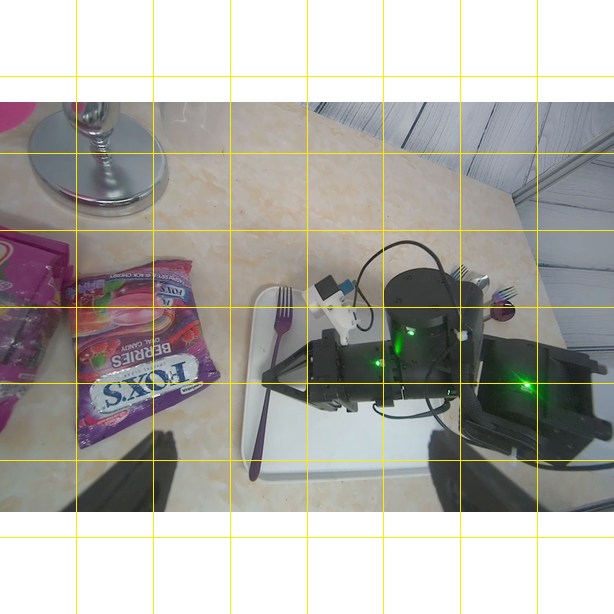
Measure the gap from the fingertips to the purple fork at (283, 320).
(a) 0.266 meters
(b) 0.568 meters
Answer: (a) 0.266 meters
